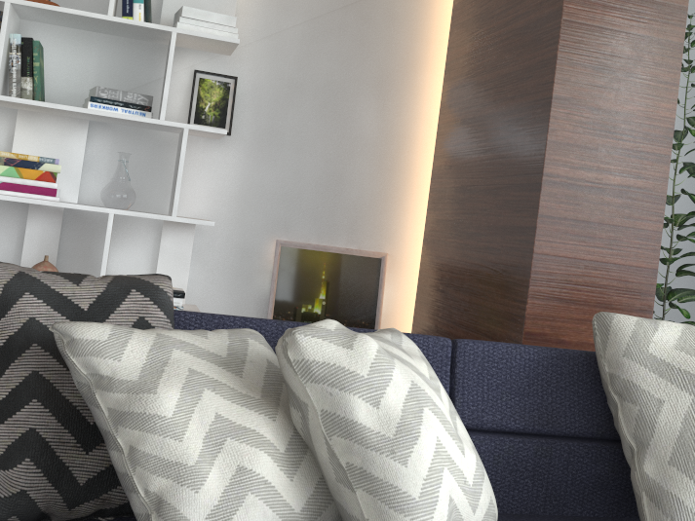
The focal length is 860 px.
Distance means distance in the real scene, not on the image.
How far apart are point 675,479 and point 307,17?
2.70m

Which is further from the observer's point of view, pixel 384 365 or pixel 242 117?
pixel 242 117

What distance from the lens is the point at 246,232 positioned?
144 inches

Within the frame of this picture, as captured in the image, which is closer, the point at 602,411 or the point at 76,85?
the point at 602,411

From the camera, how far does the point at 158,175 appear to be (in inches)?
140

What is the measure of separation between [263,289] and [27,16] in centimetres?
145

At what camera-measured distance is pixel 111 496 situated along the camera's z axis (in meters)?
1.29

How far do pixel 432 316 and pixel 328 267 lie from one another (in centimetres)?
52

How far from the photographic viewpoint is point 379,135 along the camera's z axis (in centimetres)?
378

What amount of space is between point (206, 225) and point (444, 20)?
145 centimetres

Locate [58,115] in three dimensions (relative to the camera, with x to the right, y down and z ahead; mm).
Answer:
(-1153, -580, 3410)

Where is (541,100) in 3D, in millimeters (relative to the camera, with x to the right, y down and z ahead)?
(633, -521, 2774)

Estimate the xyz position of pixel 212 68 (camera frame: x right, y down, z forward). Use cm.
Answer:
(-57, -81, 358)

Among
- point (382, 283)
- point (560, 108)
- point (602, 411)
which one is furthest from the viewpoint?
point (382, 283)

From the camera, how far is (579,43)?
8.91 ft

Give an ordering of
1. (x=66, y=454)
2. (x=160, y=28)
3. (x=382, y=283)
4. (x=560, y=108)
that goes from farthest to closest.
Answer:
(x=382, y=283)
(x=160, y=28)
(x=560, y=108)
(x=66, y=454)

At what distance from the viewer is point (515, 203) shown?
9.48 ft

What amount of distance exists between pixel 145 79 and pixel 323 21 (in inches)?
31.5

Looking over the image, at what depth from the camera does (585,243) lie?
277 cm

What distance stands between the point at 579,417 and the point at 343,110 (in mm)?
2294

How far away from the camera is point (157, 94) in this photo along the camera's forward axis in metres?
3.53

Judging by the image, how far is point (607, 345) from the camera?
5.41 ft

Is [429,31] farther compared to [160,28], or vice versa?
[429,31]
